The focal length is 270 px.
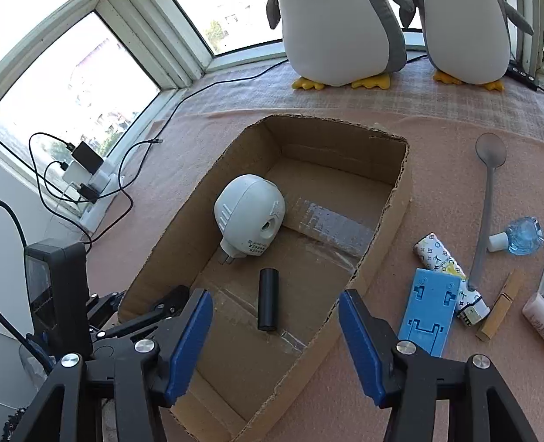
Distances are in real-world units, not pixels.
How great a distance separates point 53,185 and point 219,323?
0.445 m

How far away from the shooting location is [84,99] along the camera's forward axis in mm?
447

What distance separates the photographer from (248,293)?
238mm

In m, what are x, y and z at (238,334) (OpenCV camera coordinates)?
(-0.029, 0.099, 0.221)

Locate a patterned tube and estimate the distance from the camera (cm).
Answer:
[445,266], 17.0 cm

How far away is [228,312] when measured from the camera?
235 mm

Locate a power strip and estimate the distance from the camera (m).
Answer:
[94,215], 0.436 m

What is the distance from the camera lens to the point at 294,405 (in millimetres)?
173

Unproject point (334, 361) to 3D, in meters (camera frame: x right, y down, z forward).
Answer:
(0.047, 0.106, 0.181)

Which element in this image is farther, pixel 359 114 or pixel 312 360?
pixel 359 114

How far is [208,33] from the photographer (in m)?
0.513

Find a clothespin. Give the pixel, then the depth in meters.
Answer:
(499, 305), 0.135 meters

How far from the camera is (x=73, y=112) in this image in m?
0.435

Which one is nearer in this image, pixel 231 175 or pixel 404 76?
pixel 231 175

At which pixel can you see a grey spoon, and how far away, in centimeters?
[486,201], 18.4 centimeters

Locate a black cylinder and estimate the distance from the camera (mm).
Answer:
[267,299], 212 mm

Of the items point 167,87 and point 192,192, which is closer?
point 192,192

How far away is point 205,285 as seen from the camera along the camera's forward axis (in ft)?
0.860

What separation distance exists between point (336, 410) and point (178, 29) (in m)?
0.712

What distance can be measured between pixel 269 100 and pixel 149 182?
9.51 inches

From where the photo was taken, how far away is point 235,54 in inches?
20.86

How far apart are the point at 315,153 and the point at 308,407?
235mm

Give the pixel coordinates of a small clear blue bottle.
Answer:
[521, 236]
